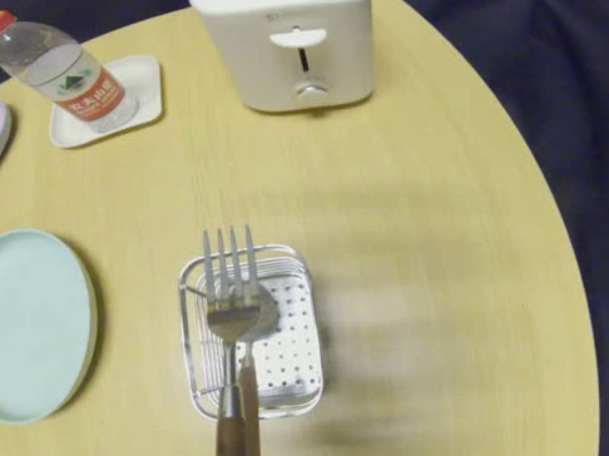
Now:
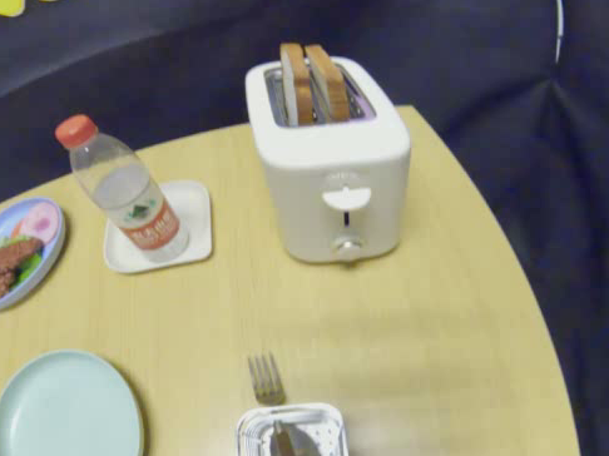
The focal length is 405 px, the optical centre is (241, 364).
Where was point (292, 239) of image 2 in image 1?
[247, 90]
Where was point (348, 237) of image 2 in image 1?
[310, 83]
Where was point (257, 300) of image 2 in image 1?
[213, 154]
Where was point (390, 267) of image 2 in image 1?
[364, 115]
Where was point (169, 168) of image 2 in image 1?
[115, 51]
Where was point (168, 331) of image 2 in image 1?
[118, 197]
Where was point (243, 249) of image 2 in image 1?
[197, 108]
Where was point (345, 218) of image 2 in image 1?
[302, 63]
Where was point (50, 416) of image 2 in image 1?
[4, 306]
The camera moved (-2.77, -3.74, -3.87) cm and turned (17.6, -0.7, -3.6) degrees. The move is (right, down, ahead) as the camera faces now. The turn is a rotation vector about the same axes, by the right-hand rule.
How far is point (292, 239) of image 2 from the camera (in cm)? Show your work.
In image 1: (247, 90)
Lens distortion: too large to triangulate
Depth by eye ≈ 37.3 cm
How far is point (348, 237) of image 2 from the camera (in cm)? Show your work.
In image 1: (310, 83)
Lens distortion: too large to triangulate
Depth by eye ≈ 35.1 cm
